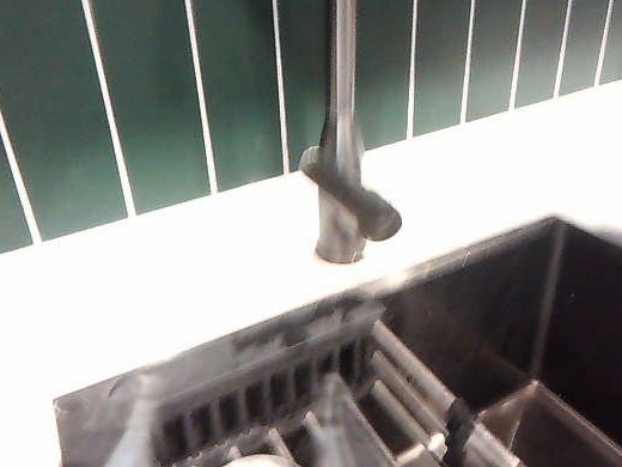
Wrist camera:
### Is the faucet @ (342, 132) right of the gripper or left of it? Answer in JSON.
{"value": "right"}

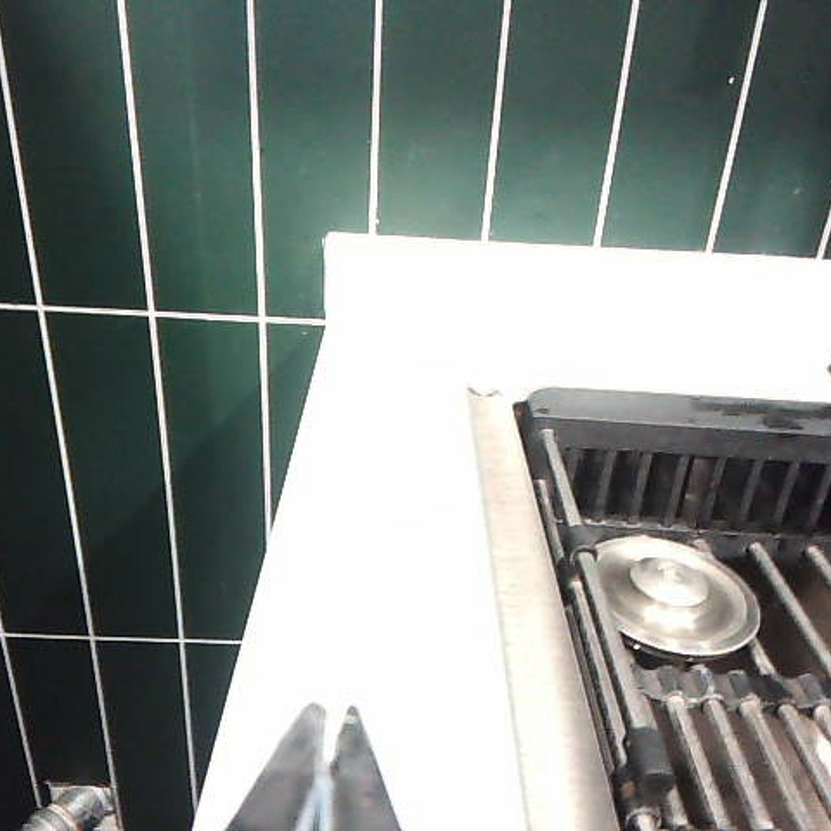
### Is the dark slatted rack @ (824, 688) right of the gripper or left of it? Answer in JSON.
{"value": "right"}

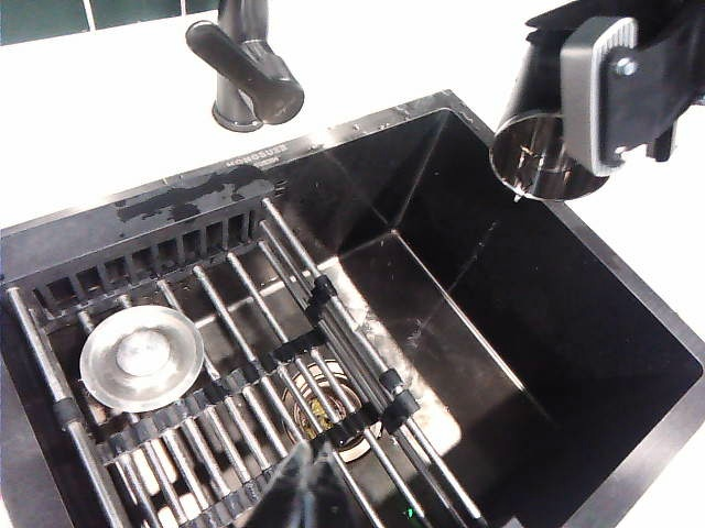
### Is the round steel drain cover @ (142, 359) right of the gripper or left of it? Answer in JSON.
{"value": "left"}

